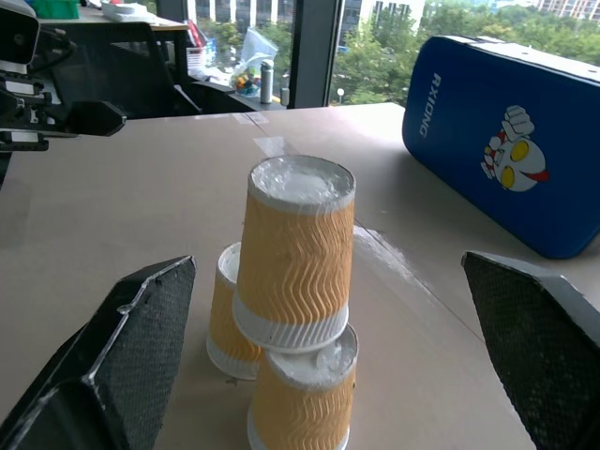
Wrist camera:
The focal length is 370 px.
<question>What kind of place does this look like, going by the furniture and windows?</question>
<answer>An office with large windows</answer>
<question>What distance is the spot near (292,320) from the camera at? I need it in centimeters.</question>
<answer>Approx. 17 cm</answer>
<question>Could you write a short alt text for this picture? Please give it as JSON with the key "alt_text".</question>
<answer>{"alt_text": "Three upside-down brown and white paper cups between two black gripper fingers on a table, with a blue case nearby"}</answer>
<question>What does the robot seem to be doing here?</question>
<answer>It seems to be stacking paper cups upside down on a table.</answer>
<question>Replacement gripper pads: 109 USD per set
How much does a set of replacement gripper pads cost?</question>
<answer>A set of replacement gripper pads costs 109 USD.</answer>
<question>How far is point (518,333) away from the spot near (292,320)? I need it in centimeters.</question>
<answer>Approx. 11 cm</answer>
